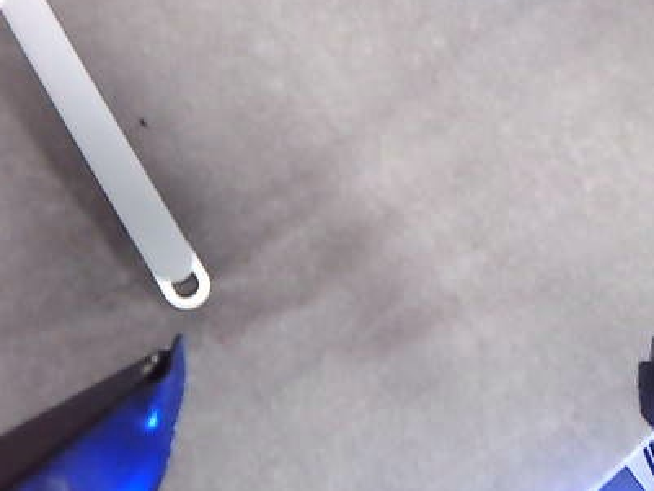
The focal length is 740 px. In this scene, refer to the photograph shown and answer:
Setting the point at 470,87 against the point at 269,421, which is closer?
the point at 269,421

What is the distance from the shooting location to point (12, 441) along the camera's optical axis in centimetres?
8.7

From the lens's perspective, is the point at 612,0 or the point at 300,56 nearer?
the point at 300,56

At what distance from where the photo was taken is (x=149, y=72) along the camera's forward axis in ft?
1.192

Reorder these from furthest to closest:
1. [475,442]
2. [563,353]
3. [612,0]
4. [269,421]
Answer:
[612,0]
[563,353]
[269,421]
[475,442]

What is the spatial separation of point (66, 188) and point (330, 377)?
0.466 feet

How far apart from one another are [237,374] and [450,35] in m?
0.207

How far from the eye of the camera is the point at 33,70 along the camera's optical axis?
35.8cm

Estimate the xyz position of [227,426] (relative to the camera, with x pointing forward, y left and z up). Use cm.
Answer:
(31.4, 4.0, -7.4)

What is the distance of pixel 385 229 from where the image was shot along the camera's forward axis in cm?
34.8

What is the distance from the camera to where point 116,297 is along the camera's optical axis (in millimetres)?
327

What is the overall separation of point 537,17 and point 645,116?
0.266ft

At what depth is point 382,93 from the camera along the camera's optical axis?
37.1 cm

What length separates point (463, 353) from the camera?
33.2 cm

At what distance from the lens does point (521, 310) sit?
13.42 inches

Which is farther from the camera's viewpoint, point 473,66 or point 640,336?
point 473,66

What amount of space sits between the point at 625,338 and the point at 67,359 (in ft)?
0.807

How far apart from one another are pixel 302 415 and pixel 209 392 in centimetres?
3.9

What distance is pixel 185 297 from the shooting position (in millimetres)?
329

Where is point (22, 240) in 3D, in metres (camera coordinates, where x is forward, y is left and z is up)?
(0.331, 0.127, 0.003)

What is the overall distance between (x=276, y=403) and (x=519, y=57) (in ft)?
0.719

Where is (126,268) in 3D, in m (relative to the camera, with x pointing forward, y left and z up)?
(0.331, 0.085, -0.009)

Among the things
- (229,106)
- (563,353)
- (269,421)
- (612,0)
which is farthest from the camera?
(612,0)
